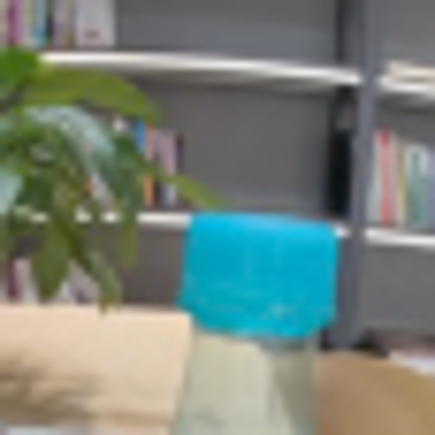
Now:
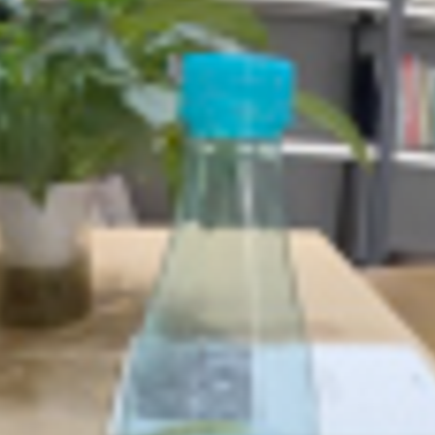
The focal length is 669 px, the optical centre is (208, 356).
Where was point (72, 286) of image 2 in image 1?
out of view
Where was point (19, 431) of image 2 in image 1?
out of view
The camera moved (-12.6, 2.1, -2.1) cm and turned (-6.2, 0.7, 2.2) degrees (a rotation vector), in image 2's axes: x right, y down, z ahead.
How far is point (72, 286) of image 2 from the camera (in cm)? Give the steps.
In image 1: out of view, so can't triangulate
Estimated depth: about 62.1 cm
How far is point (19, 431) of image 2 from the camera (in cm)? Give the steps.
In image 1: out of view, so can't triangulate
Estimated depth: about 43.6 cm
